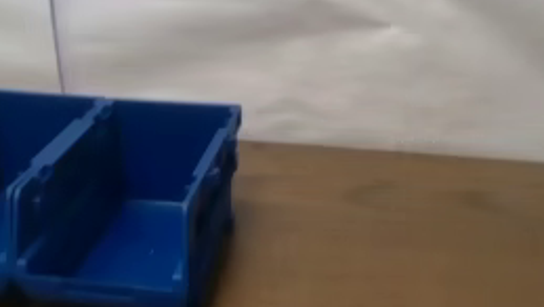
Prompt: How far is the point at (385, 173) from me, looking through this camera, in cm? Number only.
Response: 57.0

Prompt: Say the depth of the point at (288, 177). (Unit: cm) Number only.
Response: 56.3

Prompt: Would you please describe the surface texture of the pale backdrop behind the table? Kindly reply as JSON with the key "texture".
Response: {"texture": "wrinkled"}

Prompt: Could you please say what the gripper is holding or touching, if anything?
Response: No gripper is visible in this photo, and nothing can be seen being held or touched by one.

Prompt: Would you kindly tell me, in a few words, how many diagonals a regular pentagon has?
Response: Five diagonals

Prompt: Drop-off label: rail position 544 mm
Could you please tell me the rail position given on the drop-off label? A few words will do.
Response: 544 mm

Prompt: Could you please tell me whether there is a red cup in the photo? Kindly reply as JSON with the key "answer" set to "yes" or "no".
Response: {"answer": "no"}

